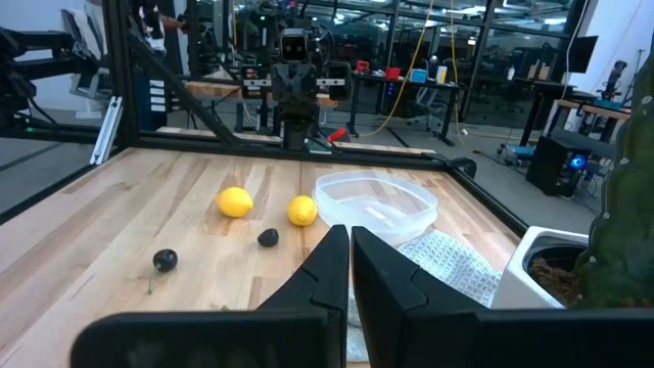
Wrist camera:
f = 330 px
Operator: Does the lemon located at (235, 202) fit in 0.02 meters of space side to side?
Robot: no
Operator: What distance separates the lemon located at (235, 202) from the camera? No need to be exact. Reply in plain English.
Robot: Roughly 0.47 meters from the viewpoint.
